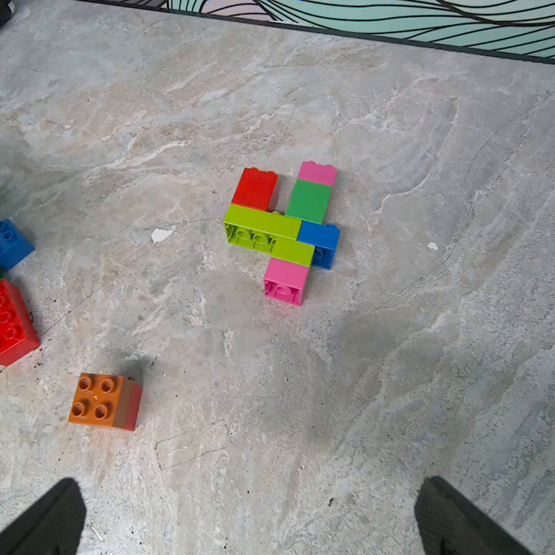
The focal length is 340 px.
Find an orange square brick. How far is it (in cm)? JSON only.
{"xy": [109, 395], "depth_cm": 23.2}
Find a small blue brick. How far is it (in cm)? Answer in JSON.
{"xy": [4, 242], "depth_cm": 31.6}
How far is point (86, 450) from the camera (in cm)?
25.6
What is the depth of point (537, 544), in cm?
22.1
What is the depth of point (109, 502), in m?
0.242
